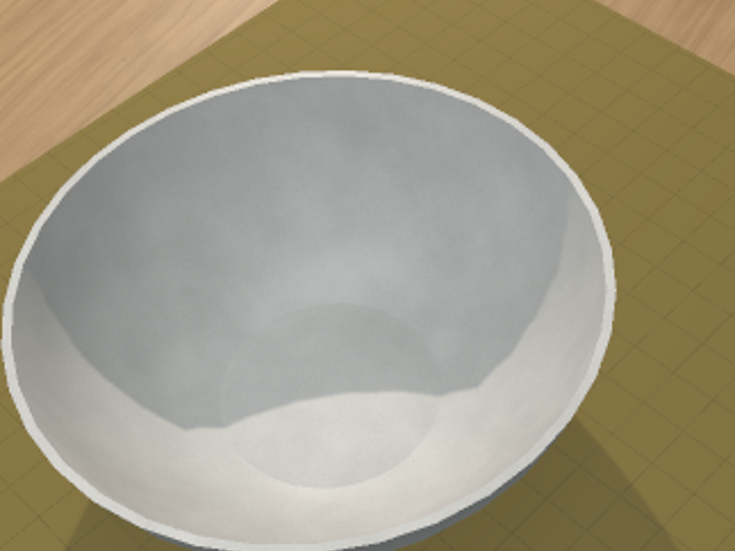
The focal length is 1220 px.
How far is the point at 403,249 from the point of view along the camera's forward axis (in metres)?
0.465

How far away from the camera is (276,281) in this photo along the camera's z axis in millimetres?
470

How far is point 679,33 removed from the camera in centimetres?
55.3

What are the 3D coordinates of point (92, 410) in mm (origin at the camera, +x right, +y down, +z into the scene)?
(-91, 45, 407)

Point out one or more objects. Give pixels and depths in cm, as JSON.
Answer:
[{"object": "bowl", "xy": [308, 315], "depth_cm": 46.3}]

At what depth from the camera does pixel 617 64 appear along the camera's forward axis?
54.3 cm

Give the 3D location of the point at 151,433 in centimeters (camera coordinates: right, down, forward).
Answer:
(-7.4, 5.4, 42.0)

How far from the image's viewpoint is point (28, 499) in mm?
427

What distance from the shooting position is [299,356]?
45.1cm

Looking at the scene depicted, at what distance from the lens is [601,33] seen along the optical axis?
55.7 centimetres

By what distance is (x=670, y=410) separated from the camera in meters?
0.427
